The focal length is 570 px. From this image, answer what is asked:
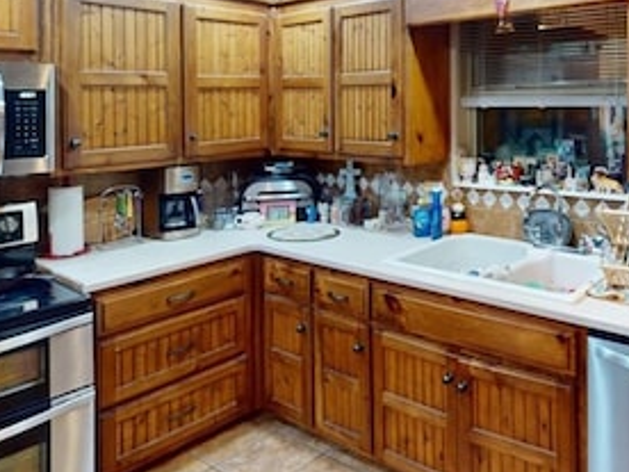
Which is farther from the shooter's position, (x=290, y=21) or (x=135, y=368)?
(x=290, y=21)

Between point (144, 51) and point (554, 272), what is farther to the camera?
point (144, 51)

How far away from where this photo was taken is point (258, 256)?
9.89ft

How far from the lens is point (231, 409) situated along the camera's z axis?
10.0 ft

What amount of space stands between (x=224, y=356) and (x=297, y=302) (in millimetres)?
455

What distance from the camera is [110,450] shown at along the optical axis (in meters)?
2.71

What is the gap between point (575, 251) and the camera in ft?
7.63

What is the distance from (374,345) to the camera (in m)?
2.46

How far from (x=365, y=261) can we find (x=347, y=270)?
0.09m

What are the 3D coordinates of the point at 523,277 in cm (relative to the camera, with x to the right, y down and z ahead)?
(88, 18, 230)

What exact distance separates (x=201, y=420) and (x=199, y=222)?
1012 mm

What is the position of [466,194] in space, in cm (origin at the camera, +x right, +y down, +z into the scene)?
(78, -21, 283)

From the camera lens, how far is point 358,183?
3.41 m

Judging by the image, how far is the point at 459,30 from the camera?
2.74 meters

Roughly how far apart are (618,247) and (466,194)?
105cm

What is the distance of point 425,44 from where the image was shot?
2.66 m

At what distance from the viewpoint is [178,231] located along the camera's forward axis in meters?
3.29

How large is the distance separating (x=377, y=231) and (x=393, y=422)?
41.3 inches

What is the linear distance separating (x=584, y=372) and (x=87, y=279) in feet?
6.35

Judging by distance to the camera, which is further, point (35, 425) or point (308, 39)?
point (308, 39)

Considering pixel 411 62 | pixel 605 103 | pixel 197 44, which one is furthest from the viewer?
pixel 197 44

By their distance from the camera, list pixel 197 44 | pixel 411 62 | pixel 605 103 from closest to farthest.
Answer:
pixel 605 103 → pixel 411 62 → pixel 197 44

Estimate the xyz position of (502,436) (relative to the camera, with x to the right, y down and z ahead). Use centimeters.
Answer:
(68, 72, 203)
